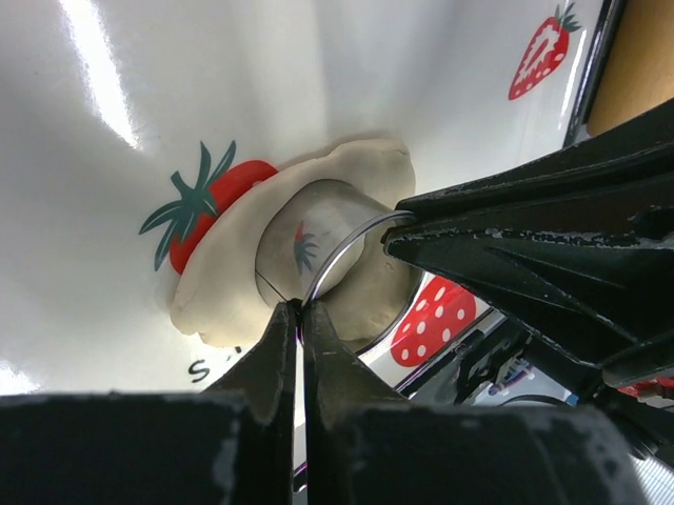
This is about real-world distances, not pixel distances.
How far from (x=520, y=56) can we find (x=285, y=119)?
12.8cm

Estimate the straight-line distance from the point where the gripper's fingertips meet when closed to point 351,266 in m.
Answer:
0.046

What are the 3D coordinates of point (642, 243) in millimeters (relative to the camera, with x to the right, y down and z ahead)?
(70, -2, 108)

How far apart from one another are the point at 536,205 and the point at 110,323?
129 mm

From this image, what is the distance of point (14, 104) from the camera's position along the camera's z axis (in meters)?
0.091

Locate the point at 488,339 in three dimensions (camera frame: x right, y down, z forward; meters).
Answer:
(0.122, 0.071, 0.379)

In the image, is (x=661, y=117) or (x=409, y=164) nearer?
(x=661, y=117)

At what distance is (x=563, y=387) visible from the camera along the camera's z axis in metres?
0.429

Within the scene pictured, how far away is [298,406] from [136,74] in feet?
0.276

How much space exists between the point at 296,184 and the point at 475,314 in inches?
7.82

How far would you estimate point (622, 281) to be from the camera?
0.139 metres

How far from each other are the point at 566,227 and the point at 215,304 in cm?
10.6

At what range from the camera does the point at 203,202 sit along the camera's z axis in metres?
0.135

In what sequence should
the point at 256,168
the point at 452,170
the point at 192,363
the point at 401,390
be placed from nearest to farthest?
the point at 256,168, the point at 192,363, the point at 452,170, the point at 401,390

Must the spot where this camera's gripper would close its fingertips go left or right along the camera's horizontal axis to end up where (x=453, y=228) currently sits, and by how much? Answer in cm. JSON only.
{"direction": "right", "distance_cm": 4.8}

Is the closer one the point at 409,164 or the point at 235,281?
the point at 235,281

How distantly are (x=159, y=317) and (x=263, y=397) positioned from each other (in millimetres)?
85

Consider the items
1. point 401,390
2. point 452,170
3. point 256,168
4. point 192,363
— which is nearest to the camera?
point 256,168

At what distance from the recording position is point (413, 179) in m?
0.189

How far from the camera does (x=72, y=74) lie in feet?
0.313

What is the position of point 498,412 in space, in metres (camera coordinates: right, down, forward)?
(0.012, 0.012, 0.034)

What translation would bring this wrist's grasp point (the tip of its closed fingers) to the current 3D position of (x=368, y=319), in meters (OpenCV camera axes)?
(0.024, 0.007, 0.028)

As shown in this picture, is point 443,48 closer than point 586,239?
No

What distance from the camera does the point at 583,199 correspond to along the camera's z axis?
12.2 cm

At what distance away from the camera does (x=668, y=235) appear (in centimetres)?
10.6

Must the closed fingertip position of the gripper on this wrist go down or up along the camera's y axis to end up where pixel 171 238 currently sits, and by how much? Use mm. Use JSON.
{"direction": "up", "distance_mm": 23}

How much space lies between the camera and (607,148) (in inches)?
4.92
